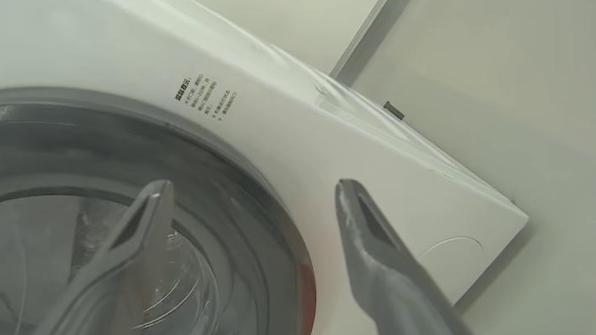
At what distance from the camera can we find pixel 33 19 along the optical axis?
29.9cm

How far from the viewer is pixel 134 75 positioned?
1.098ft

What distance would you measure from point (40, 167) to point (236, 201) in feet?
0.563

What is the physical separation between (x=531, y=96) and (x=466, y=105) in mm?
112

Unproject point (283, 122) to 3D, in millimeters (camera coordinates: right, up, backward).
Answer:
(-14, 42, -386)

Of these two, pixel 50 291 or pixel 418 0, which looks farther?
pixel 418 0

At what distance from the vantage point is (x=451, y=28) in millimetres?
838

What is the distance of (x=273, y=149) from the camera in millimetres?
393

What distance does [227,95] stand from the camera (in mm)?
361

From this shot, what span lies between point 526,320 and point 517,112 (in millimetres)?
300

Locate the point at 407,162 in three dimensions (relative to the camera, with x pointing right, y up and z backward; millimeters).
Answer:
(113, 5, -439)

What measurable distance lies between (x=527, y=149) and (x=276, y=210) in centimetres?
39.5

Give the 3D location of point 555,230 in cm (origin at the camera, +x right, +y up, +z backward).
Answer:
(31.1, -7.6, -51.3)

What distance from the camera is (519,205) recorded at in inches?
22.25

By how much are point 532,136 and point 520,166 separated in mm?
46

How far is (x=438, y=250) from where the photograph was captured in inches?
19.83

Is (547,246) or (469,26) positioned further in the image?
(469,26)

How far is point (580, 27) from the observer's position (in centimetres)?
59.8

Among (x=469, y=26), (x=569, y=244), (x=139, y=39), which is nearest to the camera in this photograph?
(x=139, y=39)

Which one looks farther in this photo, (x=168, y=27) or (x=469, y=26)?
(x=469, y=26)

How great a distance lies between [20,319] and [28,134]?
0.245m

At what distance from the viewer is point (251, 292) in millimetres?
442

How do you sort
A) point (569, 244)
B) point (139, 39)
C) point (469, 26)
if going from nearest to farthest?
1. point (139, 39)
2. point (569, 244)
3. point (469, 26)
